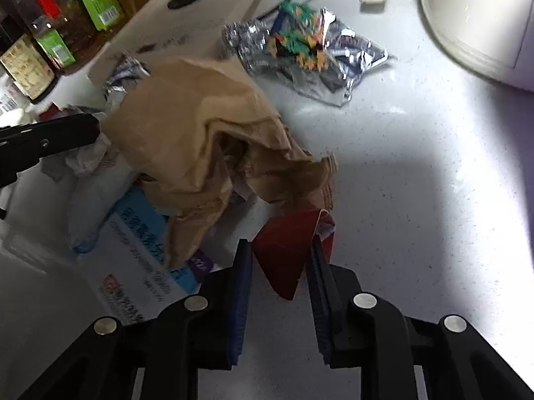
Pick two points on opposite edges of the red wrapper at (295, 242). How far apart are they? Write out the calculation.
True span ≈ 3.7 cm
Edge pixels: (265, 275), (325, 211)
Span in the image = √((325 − 265)² + (275 − 211)²) = 88 px
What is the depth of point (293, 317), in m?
0.136
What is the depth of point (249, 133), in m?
0.109
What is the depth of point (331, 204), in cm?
15.9
